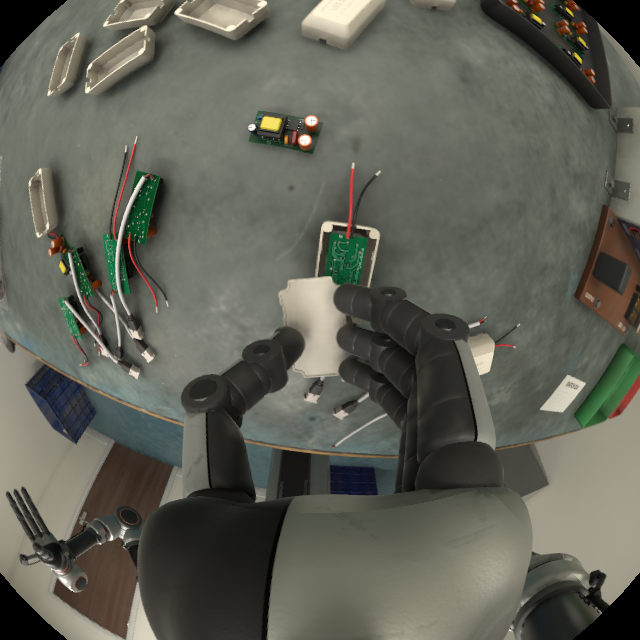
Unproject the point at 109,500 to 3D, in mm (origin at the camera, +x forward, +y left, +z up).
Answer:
(1241, 1991, -1707)

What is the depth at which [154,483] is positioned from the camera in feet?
5.34

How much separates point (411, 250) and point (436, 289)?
0.04m

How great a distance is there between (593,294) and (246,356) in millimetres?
368

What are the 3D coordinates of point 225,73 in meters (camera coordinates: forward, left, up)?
(0.097, 0.064, 0.168)

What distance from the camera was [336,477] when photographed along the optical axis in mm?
1590

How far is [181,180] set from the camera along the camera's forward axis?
0.444 feet

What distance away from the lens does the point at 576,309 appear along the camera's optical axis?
18.3 cm

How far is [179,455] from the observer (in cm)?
174.0

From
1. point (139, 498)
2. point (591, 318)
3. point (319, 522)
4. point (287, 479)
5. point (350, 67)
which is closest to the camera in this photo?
point (319, 522)

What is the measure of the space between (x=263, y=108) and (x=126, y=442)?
2927mm

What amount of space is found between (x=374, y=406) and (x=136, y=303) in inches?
10.05

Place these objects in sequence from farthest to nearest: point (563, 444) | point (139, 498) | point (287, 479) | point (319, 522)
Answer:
point (139, 498), point (563, 444), point (287, 479), point (319, 522)

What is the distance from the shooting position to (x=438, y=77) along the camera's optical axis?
0.10 metres

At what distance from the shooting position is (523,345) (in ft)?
0.68

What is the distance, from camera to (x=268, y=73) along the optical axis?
0.330 ft

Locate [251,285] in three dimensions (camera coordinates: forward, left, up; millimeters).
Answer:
(176, 51, 26)

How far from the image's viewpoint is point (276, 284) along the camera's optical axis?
0.18m

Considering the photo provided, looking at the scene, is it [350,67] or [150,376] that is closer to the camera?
[350,67]

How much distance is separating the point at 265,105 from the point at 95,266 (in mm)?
206

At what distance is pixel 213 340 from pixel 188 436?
142mm

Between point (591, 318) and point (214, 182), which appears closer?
point (214, 182)

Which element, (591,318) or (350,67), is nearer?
(350,67)
